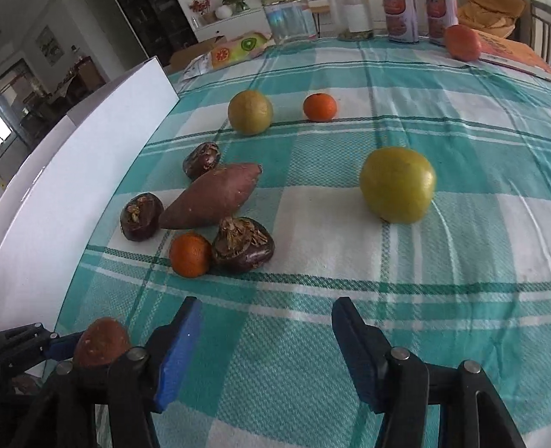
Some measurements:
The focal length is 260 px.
- Camera-to-yellowish fruit at (x=250, y=111) range?
- about 24.5 cm
- Say which is nearer to the lens: the surface at (x=396, y=58) or the white board at (x=61, y=196).
- the white board at (x=61, y=196)
- How far apart are the yellowish fruit at (x=250, y=111) and the white board at (x=61, y=196) in real space, point to point?
- about 22.6 cm
- Which is further into the scene, the green-yellow fruit at (x=397, y=184) or the surface at (x=202, y=179)?
- the surface at (x=202, y=179)
- Distance of the surface at (x=360, y=310) relative to the green-yellow fruit at (x=397, y=184)?
- about 7.5 cm
- Can you tell how far the surface at (x=360, y=310) is from the camera?
- about 13.8 cm
- what is distance of the surface at (x=382, y=212) to the camera
- about 15.6 cm
